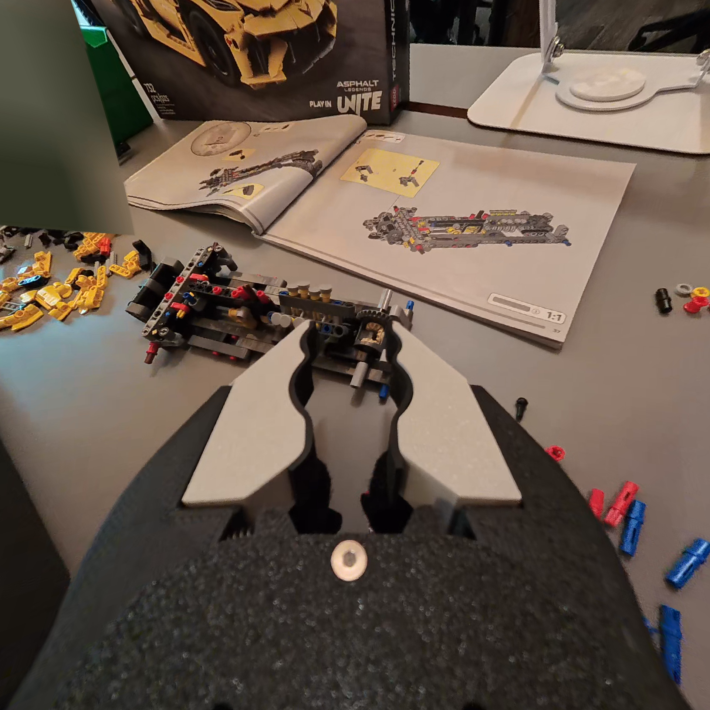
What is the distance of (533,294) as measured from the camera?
20.2 cm

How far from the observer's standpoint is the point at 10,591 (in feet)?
0.492

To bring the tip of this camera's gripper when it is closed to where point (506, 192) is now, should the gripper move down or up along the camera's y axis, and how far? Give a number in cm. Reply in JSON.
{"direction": "up", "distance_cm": 12.5}

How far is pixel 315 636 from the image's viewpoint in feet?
0.136

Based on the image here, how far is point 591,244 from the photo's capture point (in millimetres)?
214

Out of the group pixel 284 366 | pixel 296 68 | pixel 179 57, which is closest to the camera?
pixel 284 366

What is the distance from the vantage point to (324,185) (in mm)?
302

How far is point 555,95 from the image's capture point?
31.2 centimetres

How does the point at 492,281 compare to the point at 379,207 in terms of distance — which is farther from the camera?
the point at 379,207

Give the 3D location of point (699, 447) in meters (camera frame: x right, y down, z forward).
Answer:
(0.169, 0.045, 0.146)

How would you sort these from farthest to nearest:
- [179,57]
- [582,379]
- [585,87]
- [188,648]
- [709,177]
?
[179,57] → [585,87] → [709,177] → [582,379] → [188,648]

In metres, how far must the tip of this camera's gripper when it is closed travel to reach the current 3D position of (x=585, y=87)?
0.371

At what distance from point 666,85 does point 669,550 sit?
1.321 ft

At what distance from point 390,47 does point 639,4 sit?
3.065 m

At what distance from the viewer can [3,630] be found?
0.140 m

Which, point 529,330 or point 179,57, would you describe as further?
point 179,57

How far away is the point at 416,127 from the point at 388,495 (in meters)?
0.380

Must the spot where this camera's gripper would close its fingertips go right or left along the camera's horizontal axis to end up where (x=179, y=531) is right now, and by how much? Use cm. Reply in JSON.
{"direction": "left", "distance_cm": 3.3}

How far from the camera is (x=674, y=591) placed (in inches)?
4.87

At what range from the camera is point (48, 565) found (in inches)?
6.35

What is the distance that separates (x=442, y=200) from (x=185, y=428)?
27.1 centimetres

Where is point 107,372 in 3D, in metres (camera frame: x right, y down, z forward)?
(-0.196, 0.014, 0.235)

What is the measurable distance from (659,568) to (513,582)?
0.144 m

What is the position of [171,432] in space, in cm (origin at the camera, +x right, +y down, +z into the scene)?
(-12.3, 5.2, 20.0)

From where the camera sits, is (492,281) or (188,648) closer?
(188,648)

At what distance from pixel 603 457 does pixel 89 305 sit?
39.7 centimetres

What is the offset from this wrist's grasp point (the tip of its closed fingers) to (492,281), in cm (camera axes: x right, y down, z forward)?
(9.9, -3.8, 6.1)
